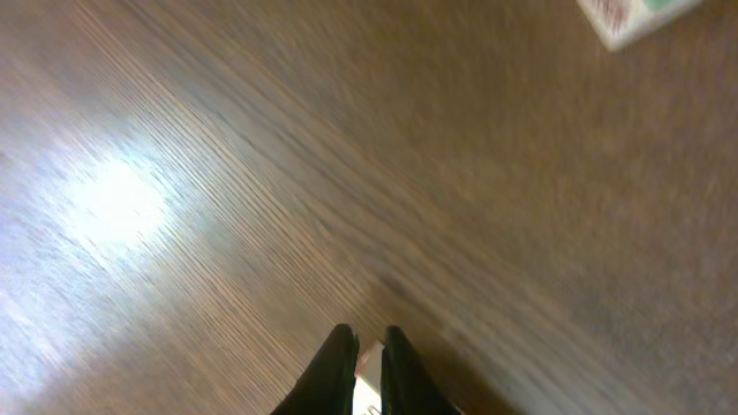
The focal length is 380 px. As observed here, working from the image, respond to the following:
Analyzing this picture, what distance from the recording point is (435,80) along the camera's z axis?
0.146 meters

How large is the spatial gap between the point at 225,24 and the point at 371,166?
95 millimetres

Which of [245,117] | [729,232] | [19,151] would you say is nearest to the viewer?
[729,232]

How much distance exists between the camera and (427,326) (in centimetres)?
15.2

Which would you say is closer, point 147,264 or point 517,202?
point 517,202

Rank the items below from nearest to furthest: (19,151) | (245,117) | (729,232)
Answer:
(729,232) → (245,117) → (19,151)

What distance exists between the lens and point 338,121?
0.157 m

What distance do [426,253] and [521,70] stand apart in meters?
0.078

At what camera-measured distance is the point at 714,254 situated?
4.95 inches

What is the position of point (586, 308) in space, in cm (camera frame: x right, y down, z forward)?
(8.1, 3.8, 13.7)

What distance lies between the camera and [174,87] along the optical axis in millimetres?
177

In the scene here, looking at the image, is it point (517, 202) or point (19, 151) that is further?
point (19, 151)

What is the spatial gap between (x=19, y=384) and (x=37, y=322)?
0.135 feet

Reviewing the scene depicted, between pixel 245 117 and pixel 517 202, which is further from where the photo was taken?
pixel 245 117

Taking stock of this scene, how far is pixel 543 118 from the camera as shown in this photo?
0.449 feet

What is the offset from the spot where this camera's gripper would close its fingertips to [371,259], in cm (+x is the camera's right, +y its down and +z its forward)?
(0.3, -1.2, 6.2)

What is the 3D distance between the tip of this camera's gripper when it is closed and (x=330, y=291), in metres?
0.069

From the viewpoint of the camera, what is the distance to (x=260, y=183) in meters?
0.168

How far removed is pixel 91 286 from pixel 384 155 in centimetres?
17.2

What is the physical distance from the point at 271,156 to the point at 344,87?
0.144 feet

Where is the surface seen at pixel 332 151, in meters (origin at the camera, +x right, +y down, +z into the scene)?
(-0.014, -0.023, 0.159)

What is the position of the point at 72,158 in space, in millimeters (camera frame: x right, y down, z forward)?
(-155, -25, 196)

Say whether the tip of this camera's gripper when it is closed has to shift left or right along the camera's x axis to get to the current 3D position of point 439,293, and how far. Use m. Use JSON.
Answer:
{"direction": "right", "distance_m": 0.030}

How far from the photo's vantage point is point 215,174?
0.571 feet

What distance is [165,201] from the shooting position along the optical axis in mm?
182

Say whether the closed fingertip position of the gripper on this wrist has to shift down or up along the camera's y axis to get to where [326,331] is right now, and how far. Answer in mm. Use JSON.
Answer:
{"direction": "down", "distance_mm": 20}

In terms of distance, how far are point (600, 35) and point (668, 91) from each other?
30 millimetres
